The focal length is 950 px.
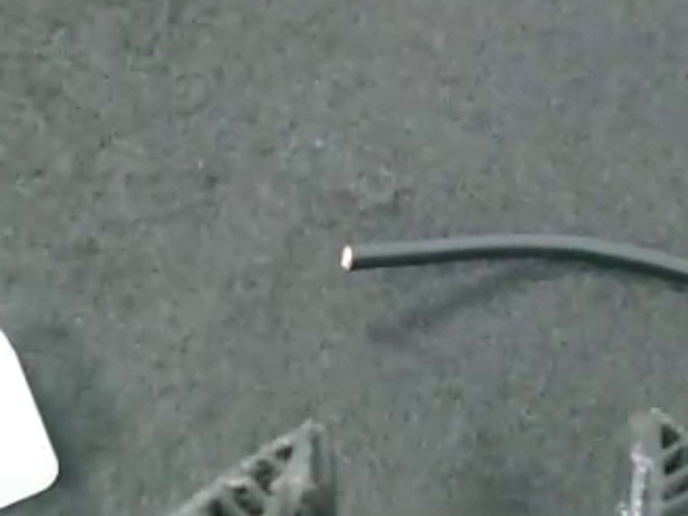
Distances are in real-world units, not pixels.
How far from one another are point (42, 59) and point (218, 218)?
5.1 centimetres

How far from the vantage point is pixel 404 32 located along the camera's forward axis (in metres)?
0.213

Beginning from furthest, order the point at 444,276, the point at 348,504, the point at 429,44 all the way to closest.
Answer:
the point at 429,44, the point at 444,276, the point at 348,504

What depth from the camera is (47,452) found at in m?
0.162

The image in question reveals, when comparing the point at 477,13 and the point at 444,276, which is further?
the point at 477,13

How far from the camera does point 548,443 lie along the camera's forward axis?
175mm

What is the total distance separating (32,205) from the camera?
0.190 meters

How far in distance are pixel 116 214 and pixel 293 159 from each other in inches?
1.45

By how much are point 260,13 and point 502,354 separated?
0.301 feet

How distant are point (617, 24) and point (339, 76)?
0.066 m

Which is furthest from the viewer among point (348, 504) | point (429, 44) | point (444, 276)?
point (429, 44)

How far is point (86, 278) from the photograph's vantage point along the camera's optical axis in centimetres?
18.4

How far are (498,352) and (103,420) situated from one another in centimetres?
7.5

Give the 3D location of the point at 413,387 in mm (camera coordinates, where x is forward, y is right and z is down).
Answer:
(178, 13, 25)

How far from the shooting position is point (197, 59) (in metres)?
0.207

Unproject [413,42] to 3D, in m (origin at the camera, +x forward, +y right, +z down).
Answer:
(0.212, 0.015, -0.047)

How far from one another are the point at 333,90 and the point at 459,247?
4.5 cm

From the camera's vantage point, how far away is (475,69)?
210mm

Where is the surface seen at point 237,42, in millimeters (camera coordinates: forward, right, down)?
(209, -22, -46)

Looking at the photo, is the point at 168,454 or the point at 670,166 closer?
the point at 168,454

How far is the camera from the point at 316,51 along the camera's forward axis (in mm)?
210

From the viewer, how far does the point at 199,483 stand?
16.9 centimetres

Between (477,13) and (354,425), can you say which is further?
(477,13)
